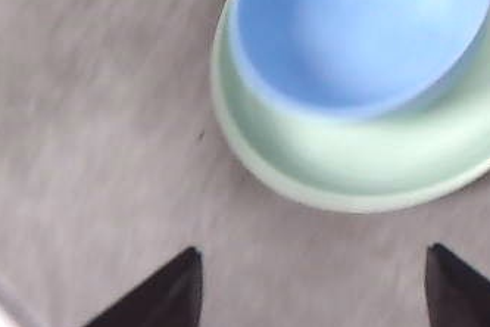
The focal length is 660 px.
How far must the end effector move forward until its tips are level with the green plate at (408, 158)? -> 19.7 centimeters ahead.
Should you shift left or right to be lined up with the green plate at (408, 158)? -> Right for the green plate at (408, 158).
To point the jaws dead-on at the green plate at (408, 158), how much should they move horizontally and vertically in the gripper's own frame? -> Move 4.9 centimeters right and 7.2 centimeters down.
